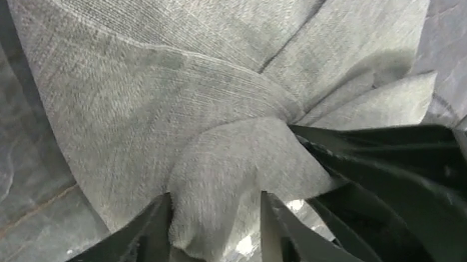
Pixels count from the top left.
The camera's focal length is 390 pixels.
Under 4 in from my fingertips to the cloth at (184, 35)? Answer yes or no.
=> yes
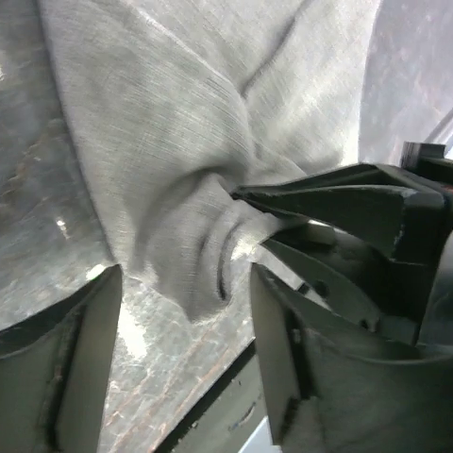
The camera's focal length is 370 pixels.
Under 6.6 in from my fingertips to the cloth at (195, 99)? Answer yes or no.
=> yes
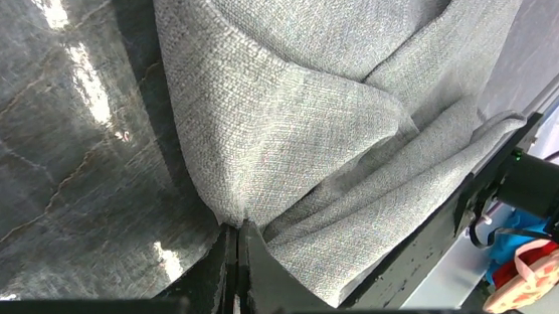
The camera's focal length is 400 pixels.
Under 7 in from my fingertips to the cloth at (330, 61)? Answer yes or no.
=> yes
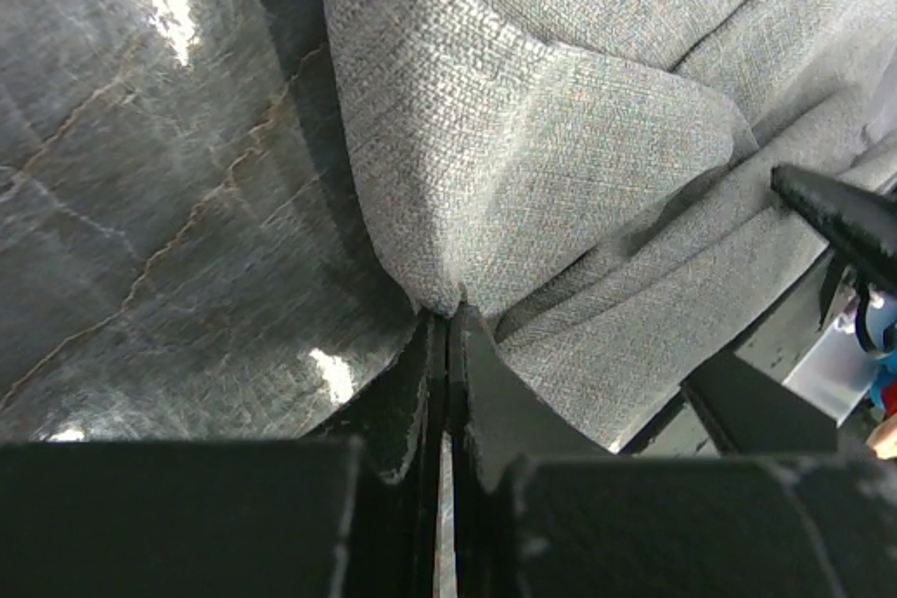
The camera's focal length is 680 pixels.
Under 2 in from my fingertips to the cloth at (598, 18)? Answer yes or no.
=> no
